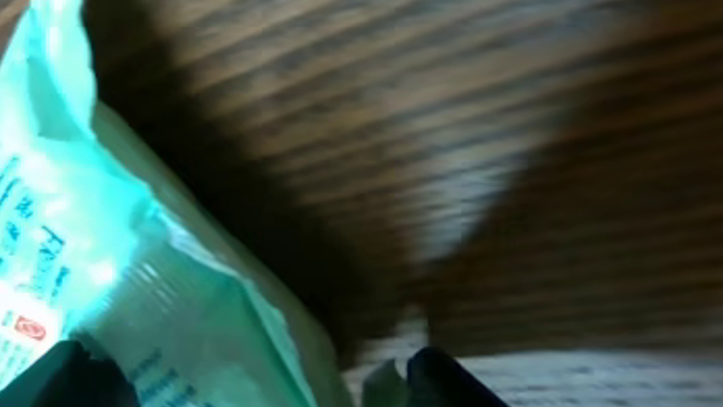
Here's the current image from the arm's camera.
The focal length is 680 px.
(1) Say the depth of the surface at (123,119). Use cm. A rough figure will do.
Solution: about 10 cm
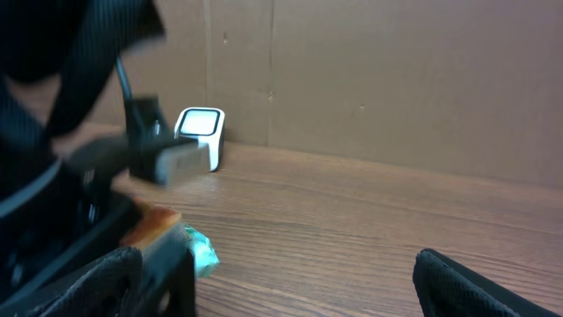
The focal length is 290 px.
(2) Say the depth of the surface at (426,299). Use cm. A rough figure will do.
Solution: about 9 cm
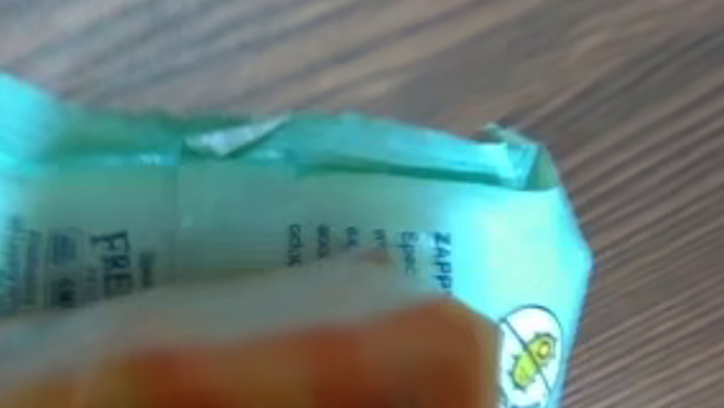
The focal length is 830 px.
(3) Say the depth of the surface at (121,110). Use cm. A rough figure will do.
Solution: about 19 cm
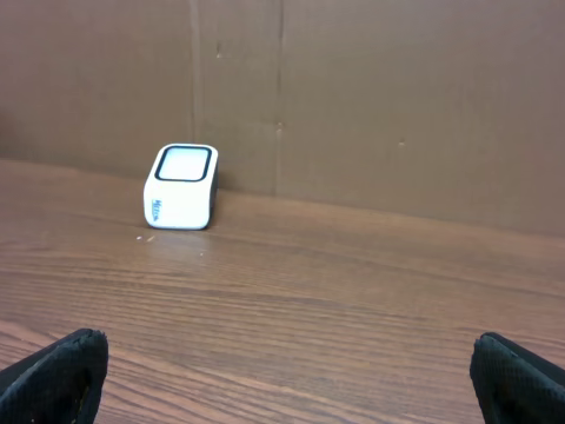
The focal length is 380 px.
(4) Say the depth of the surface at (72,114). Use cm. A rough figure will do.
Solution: about 71 cm
